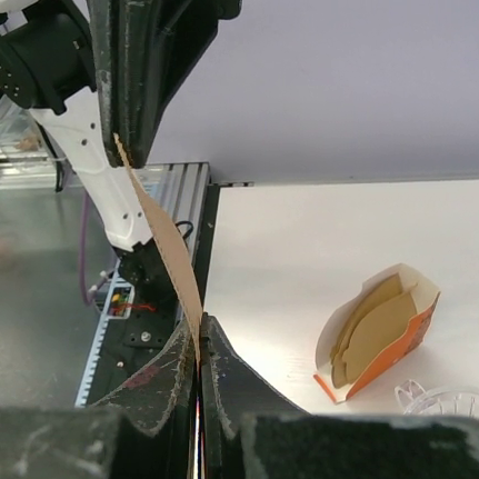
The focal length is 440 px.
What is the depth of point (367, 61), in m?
0.673
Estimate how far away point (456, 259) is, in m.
0.648
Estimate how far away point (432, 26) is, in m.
0.624
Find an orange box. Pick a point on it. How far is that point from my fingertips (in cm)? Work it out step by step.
Where the fingertips would meet: at (200, 326), depth ≈ 14.9 cm
Orange box: at (370, 332), depth ≈ 51.9 cm
Ahead = object depth − fingertip depth = 51.9 − 14.9 = 37.0 cm
Right of the fingertips ≈ 19.5 cm
Down from the fingertips ≈ 5.8 cm
Total distance = √(ahead² + right² + down²) = √(37.0² + 19.5² + 5.8²) = 42.2 cm
